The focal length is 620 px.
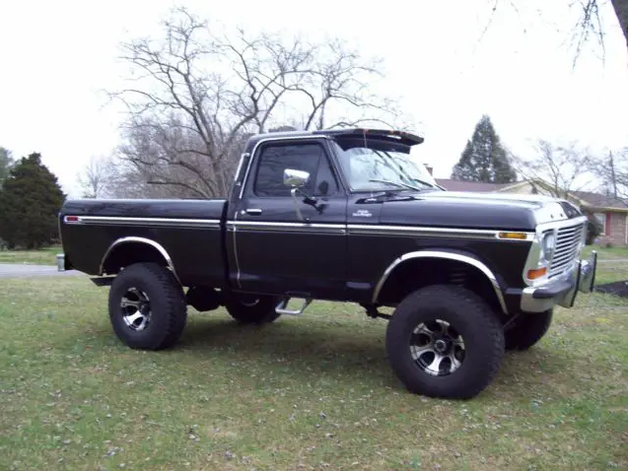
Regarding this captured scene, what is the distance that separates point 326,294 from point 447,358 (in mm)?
1138

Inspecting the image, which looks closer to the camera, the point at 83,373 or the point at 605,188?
the point at 83,373

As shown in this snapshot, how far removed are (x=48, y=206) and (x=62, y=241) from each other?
35.4m

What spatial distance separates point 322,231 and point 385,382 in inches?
55.5

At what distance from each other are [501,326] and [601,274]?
465 inches

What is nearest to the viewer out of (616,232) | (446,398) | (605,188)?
(446,398)

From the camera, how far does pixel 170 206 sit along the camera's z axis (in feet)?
19.9

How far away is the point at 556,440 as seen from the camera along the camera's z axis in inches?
161

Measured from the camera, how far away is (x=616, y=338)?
6.81m

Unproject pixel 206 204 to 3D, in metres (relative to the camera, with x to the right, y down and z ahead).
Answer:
(-1.03, -0.30, 5.91)

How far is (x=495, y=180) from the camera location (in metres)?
58.1

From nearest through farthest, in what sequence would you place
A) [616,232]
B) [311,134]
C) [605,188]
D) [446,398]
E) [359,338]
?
[446,398] → [311,134] → [359,338] → [605,188] → [616,232]

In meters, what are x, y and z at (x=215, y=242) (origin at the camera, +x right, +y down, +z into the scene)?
(-0.93, 0.07, 5.81)

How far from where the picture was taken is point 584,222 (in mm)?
5650

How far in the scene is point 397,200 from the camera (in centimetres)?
503

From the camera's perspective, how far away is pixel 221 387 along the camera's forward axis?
5145 millimetres

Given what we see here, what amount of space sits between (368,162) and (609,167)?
1071 inches

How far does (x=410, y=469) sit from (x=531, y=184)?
28279 millimetres

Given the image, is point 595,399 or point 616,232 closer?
point 595,399

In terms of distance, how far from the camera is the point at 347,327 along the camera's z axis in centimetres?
744

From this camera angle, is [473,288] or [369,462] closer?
[369,462]

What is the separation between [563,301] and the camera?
4.94 m

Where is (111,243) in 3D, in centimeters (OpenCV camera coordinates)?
(-209, 9, 640)
